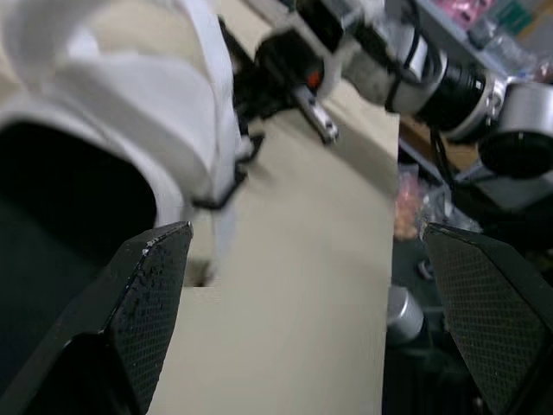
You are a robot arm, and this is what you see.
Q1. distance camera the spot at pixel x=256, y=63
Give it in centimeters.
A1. 23.7 cm.

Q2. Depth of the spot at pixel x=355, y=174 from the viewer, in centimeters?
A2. 32.6 cm.

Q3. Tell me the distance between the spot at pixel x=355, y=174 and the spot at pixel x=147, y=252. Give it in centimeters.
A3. 27.7 cm.

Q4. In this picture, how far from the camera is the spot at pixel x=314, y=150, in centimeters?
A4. 30.9 cm.

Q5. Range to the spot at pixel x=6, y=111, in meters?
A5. 0.121 m.

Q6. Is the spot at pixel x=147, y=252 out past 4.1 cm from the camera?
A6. Yep.

